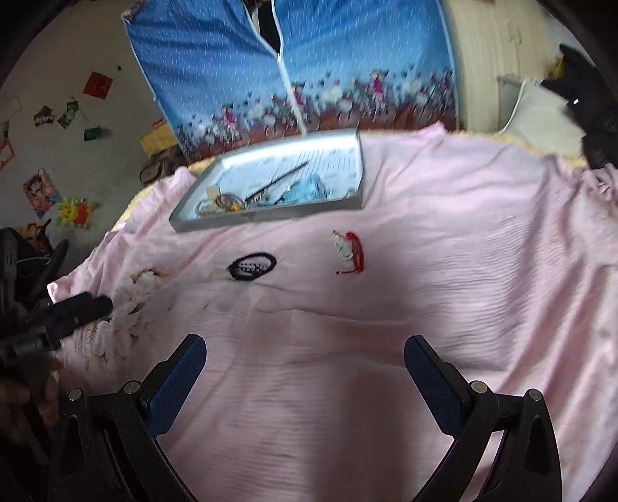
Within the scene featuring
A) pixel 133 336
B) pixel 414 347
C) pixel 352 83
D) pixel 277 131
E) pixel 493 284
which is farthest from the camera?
pixel 277 131

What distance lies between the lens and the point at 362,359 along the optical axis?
0.167 m

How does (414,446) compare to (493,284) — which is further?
(493,284)

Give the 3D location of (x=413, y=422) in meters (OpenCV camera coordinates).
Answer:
(0.072, 0.102, 0.122)

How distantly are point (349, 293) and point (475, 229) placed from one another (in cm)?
17.5

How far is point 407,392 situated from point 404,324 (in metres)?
0.058

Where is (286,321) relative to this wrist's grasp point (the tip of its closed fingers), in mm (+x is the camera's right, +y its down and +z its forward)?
(-18, 10, 81)

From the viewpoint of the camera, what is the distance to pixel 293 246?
0.963ft

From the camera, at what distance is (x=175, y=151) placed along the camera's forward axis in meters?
1.217

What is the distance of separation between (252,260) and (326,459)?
0.236m

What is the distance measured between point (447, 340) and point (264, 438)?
0.161m

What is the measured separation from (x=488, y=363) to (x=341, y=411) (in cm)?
11.8

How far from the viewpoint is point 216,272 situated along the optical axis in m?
0.293

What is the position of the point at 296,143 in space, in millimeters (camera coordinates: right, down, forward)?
(-21, -280, 479)

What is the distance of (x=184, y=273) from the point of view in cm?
32.1

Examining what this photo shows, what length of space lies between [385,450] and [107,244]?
0.658 metres

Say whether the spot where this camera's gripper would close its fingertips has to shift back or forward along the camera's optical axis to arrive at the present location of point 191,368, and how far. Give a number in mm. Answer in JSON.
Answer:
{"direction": "back", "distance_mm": 44}

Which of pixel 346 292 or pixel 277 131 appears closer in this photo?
pixel 346 292

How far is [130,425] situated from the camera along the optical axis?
0.139ft

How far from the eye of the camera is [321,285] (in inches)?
9.40

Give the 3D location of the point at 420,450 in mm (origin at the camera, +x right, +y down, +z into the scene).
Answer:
(75, 118, 108)

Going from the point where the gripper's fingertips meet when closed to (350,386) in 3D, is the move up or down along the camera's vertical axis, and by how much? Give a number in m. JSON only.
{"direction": "down", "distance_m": 0.048}

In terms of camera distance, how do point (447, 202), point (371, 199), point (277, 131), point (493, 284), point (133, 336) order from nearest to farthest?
point (493, 284) → point (133, 336) → point (447, 202) → point (371, 199) → point (277, 131)

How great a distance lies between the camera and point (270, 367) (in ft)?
0.603

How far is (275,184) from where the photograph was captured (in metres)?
0.413

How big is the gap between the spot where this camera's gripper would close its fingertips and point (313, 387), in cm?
6.3
